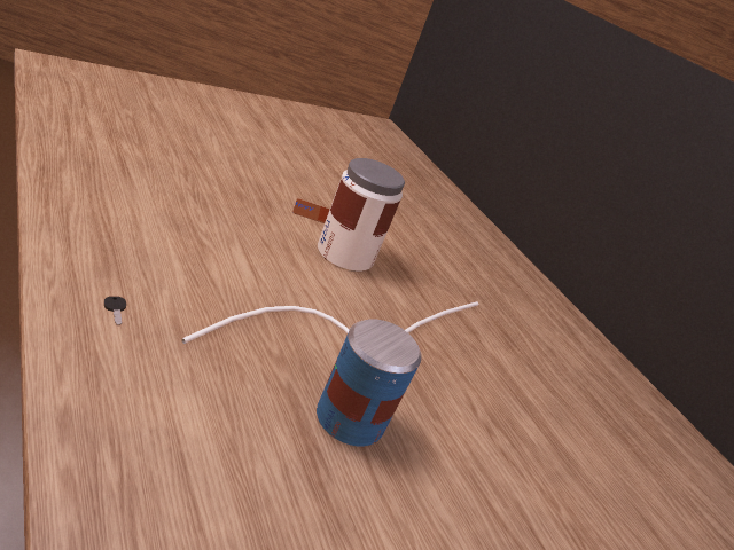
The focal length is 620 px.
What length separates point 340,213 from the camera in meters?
0.84

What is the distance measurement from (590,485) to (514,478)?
98 mm

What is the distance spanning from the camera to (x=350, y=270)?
880 mm

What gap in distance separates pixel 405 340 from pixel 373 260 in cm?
30.5

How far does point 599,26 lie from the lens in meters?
1.01

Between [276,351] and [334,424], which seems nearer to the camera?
[334,424]

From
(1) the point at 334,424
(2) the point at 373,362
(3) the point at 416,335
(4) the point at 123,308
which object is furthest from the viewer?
(3) the point at 416,335

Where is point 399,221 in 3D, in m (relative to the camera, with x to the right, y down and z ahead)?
(0.057, -0.092, 1.072)

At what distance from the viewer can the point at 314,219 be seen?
971 mm

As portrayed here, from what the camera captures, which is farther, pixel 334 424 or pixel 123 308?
pixel 123 308

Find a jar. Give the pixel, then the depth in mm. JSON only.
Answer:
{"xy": [360, 214], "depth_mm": 827}

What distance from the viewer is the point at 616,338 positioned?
0.97 meters

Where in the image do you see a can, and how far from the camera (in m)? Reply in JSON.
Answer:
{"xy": [367, 382], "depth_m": 0.565}

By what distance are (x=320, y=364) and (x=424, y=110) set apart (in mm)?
883

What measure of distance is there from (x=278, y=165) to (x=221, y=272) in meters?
0.37

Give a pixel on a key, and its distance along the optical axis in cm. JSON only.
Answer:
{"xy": [115, 307], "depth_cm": 65.3}

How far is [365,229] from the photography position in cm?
83.8

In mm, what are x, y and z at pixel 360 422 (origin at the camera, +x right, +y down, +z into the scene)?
(-6, 140, 590)

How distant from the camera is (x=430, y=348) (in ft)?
2.60

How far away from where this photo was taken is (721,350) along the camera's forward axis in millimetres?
828
